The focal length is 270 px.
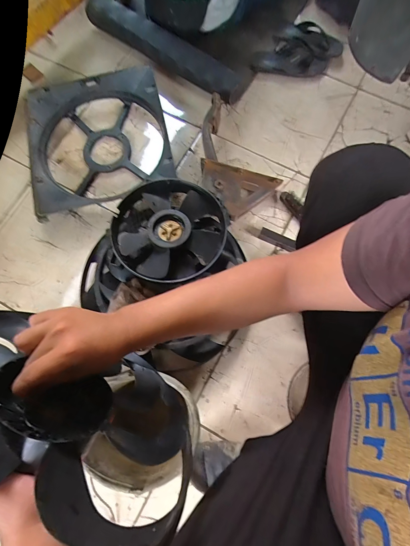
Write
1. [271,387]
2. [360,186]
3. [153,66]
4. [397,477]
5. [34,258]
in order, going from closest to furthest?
[397,477] → [360,186] → [271,387] → [34,258] → [153,66]

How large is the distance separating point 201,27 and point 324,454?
126.3 cm

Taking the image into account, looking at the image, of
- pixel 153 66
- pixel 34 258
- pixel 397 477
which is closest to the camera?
pixel 397 477

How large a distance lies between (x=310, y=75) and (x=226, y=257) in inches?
25.42

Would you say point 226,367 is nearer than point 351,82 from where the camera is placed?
Yes

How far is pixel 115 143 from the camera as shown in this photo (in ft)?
2.872

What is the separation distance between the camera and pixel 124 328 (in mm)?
355

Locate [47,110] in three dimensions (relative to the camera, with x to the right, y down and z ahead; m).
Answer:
(-0.490, -0.506, 0.834)

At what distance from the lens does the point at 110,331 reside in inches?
13.52

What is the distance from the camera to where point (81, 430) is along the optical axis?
0.335 m

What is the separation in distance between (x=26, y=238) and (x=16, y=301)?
187mm

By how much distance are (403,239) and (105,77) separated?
0.976 meters

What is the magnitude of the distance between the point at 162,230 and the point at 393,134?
2.444ft

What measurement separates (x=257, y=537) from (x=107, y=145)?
992 millimetres

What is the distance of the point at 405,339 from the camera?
0.800ft

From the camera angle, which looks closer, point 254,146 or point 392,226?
point 392,226

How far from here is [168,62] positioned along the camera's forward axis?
89.3 cm

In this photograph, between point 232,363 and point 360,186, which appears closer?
point 360,186

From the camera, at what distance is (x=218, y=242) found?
0.738 meters

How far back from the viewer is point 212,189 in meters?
0.771

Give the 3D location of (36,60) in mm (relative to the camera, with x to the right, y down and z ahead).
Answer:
(-571, -720, 908)

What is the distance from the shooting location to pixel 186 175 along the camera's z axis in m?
0.864

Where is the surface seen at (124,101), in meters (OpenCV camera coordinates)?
(-0.262, -0.560, 0.879)
